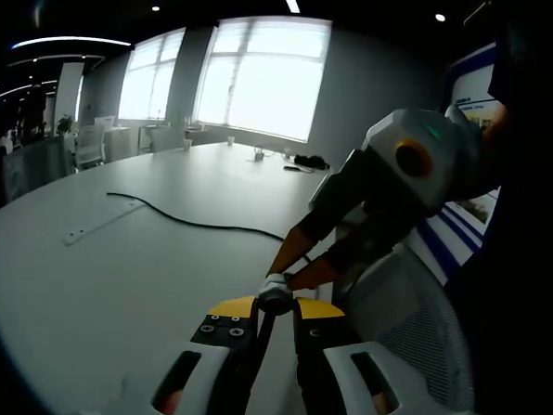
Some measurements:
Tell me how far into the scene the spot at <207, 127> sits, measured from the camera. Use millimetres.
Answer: 2721
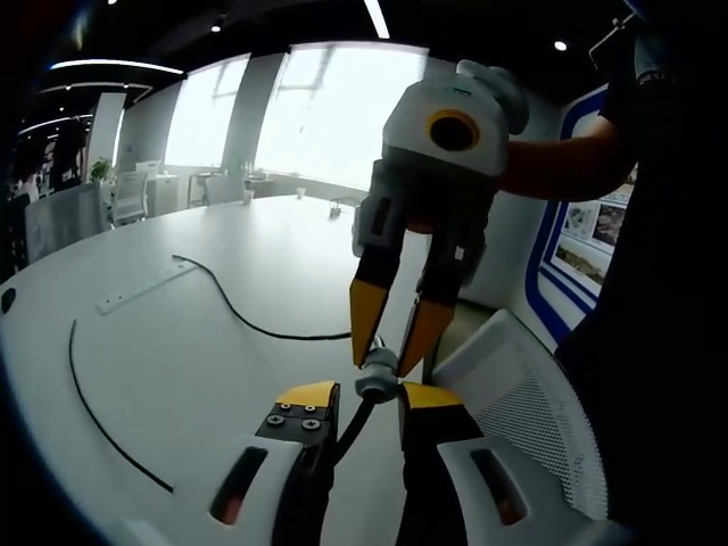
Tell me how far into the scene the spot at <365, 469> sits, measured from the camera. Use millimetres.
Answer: 204
